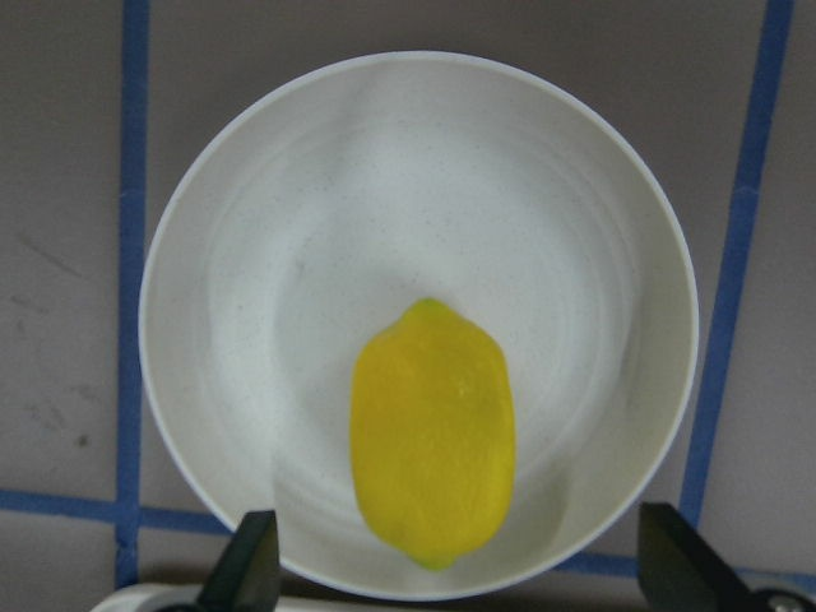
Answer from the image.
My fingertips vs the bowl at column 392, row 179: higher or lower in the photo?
Lower
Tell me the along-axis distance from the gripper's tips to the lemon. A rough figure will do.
Roughly 2 cm
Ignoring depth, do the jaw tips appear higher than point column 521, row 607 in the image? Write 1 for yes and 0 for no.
1
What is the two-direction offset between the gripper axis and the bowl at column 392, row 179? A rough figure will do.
Left by 2 cm, up by 10 cm
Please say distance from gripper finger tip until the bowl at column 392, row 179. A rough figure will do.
Roughly 12 cm
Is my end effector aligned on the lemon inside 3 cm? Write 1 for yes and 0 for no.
1
